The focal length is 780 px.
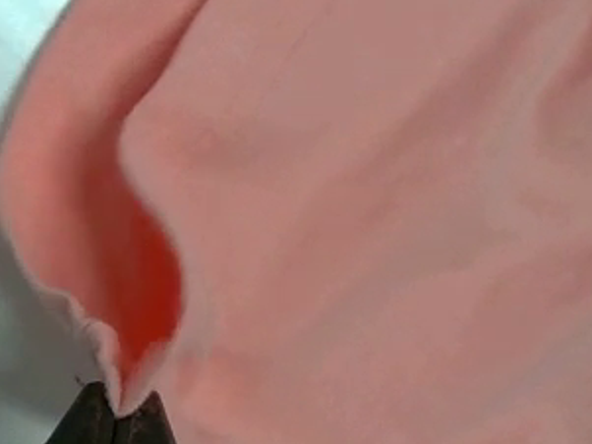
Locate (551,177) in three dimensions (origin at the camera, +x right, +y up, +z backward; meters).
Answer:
(0.072, 0.012, -0.241)

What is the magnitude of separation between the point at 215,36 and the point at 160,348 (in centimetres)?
7.4

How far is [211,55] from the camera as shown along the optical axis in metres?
0.18

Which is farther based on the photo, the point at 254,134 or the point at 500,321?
the point at 500,321

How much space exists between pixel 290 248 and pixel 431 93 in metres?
0.05

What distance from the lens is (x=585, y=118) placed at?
0.791ft

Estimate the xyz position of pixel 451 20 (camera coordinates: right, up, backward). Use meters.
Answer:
(0.038, 0.050, -0.213)

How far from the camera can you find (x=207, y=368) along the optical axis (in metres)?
0.20

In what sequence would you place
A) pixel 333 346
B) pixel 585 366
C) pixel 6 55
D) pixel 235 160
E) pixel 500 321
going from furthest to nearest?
1. pixel 585 366
2. pixel 500 321
3. pixel 333 346
4. pixel 235 160
5. pixel 6 55

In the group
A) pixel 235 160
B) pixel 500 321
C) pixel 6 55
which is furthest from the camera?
pixel 500 321

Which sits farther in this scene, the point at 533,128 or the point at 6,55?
the point at 533,128

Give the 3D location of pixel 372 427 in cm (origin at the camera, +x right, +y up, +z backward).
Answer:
(2.3, -6.1, -23.2)

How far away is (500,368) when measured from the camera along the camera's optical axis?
0.25 meters

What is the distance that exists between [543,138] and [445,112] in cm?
3.5

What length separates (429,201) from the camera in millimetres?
221

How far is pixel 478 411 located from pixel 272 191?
106mm

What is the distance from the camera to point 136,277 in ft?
0.60

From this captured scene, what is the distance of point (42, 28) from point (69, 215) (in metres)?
0.04

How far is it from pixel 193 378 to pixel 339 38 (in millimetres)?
92

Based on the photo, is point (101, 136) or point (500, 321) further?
point (500, 321)

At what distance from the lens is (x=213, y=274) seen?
193 mm

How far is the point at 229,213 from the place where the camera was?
0.631 feet

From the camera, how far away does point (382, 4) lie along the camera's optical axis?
0.20 m
